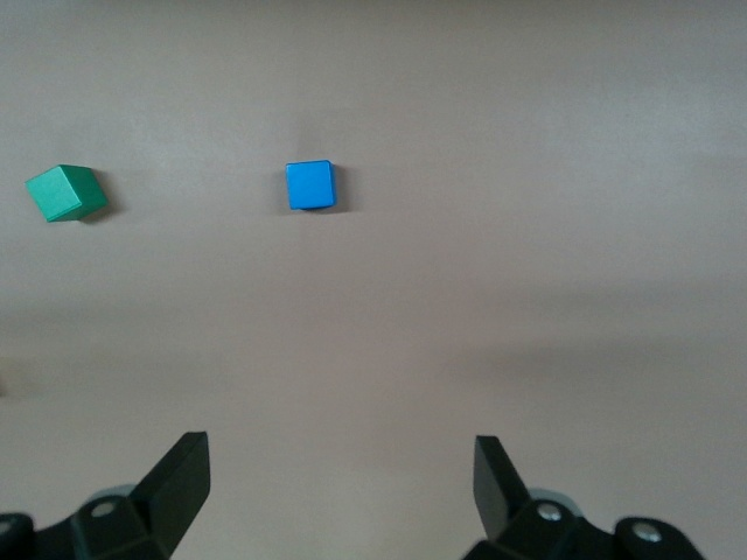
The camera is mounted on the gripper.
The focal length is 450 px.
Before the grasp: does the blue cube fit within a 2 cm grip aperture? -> no
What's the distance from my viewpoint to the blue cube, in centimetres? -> 49.0 cm
